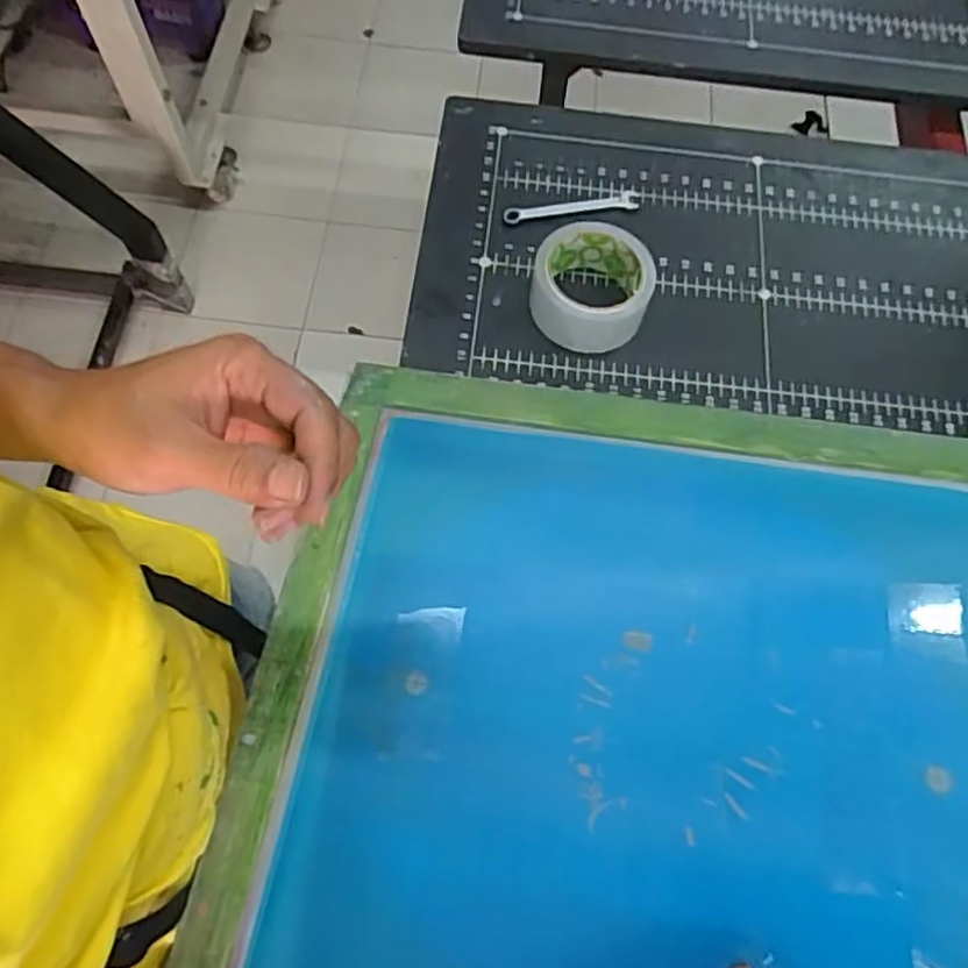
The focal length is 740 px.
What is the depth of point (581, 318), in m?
0.59
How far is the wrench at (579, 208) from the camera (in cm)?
67.7
